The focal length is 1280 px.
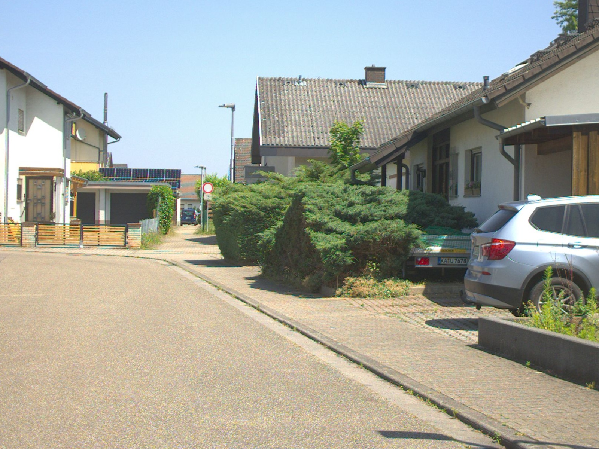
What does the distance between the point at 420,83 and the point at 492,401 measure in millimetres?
46389

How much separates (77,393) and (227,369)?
7.13ft

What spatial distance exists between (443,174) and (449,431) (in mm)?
24387

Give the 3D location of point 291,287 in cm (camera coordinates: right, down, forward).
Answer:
(-16, 120, 2476)

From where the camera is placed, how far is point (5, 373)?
11627 mm

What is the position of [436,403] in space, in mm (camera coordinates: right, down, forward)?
(1118, 1458, 10496)

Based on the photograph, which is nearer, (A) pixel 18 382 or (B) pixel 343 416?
(B) pixel 343 416

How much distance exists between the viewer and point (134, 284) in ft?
82.4

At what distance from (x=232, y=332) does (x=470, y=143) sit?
1385 centimetres

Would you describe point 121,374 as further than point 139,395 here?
Yes

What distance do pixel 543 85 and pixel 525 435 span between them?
1355cm

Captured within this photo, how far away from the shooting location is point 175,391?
10739mm

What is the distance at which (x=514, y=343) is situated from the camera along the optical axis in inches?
528

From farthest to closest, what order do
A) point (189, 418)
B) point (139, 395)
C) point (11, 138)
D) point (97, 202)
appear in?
point (97, 202) > point (11, 138) > point (139, 395) > point (189, 418)

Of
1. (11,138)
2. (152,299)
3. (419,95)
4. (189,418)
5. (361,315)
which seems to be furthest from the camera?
(419,95)

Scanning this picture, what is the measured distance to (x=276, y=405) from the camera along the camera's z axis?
10.2 m

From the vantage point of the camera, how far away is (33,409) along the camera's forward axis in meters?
9.59

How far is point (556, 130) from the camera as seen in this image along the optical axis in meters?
20.0

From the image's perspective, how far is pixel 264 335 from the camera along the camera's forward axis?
621 inches

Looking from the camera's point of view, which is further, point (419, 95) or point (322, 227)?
point (419, 95)

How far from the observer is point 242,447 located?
8156mm

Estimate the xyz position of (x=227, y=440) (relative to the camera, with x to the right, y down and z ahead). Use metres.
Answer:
(-0.48, 1.42, 8.49)

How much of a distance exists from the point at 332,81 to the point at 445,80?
5.00 m
